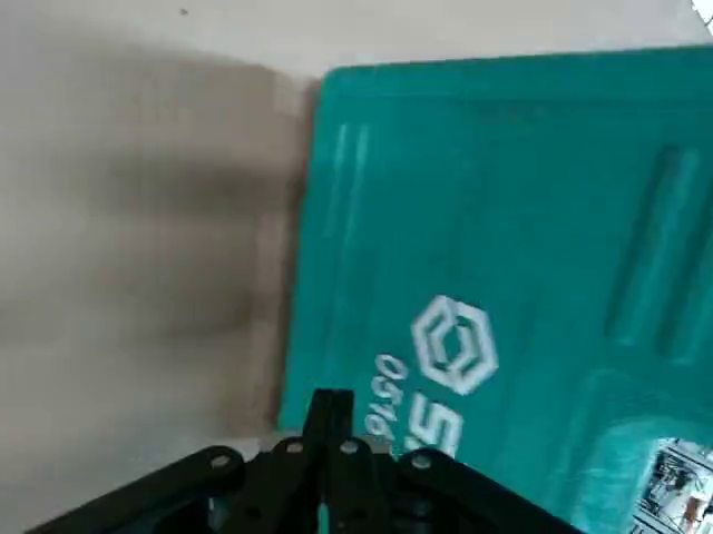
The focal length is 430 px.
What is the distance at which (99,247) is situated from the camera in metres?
0.242

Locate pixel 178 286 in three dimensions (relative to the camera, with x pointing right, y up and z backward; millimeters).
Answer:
(-116, -9, -278)

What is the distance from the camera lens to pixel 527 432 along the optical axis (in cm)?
16.0

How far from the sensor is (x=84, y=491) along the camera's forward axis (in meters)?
0.278

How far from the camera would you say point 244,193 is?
0.287 meters

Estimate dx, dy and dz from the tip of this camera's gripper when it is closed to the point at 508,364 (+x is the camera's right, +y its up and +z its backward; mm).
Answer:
(64, 17, -5)

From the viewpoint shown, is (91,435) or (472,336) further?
(91,435)

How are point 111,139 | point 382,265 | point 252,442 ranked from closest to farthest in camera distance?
point 382,265 → point 111,139 → point 252,442

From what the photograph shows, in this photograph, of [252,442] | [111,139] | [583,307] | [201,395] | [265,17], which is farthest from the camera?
[252,442]

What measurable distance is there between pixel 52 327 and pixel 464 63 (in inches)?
9.89

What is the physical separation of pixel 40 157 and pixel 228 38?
122mm

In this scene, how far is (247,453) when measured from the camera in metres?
0.354

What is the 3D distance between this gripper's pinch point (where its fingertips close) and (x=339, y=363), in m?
0.088

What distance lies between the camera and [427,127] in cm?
18.6

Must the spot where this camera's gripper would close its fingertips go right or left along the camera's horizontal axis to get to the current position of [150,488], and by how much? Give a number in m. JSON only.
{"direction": "left", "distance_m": 0.036}

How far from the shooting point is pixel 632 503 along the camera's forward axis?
0.487 ft

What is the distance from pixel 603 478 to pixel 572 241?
8.2cm

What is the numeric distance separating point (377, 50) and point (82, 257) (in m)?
0.244

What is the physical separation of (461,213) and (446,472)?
4.06 inches

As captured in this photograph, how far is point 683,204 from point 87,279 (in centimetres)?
27.7

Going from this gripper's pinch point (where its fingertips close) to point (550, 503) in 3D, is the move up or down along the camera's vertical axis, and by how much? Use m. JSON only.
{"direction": "down", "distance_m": 0.034}

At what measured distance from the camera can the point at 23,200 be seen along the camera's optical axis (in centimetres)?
21.5

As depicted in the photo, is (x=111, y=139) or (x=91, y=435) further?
(x=91, y=435)

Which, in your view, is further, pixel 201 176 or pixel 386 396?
pixel 201 176

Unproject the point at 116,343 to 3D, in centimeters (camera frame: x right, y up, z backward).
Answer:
(-14.9, -4.3, -26.4)

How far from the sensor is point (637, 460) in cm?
14.2

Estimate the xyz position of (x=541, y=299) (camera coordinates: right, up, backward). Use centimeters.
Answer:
(6.6, -1.0, -15.6)
